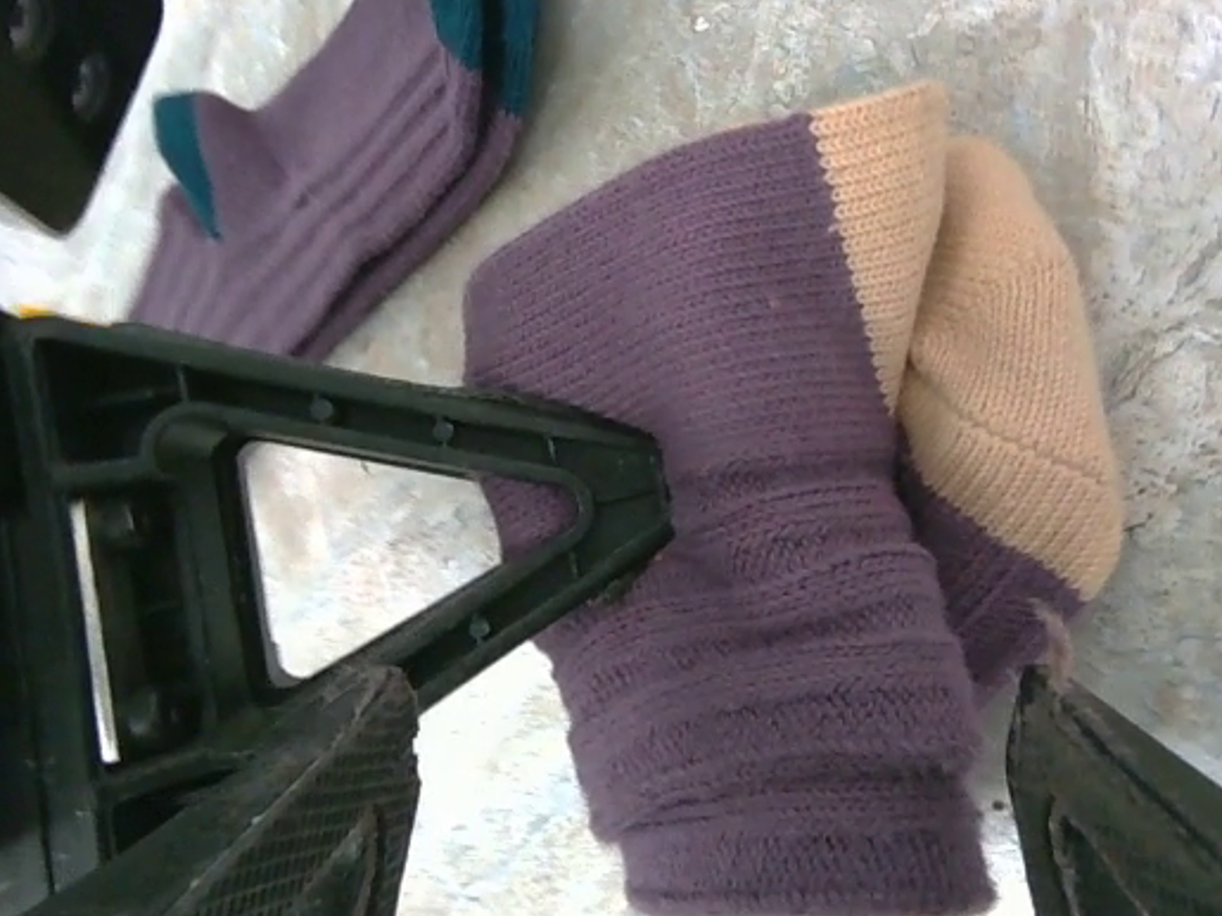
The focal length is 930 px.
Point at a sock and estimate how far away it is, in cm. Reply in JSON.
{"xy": [1007, 461], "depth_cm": 11.6}
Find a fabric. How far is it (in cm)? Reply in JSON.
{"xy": [312, 200], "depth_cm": 24.5}
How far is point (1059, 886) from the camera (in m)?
0.082
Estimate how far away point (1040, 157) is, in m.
0.135
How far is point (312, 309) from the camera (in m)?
0.242
